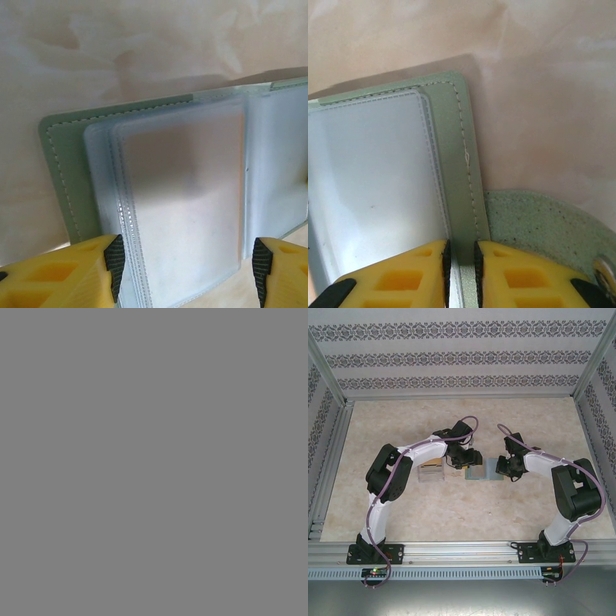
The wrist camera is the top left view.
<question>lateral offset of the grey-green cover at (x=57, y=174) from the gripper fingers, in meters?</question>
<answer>It comes to 0.046 meters to the left.</answer>
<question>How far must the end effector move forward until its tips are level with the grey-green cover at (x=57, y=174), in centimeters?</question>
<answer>Roughly 0.7 centimeters ahead of the tips.</answer>
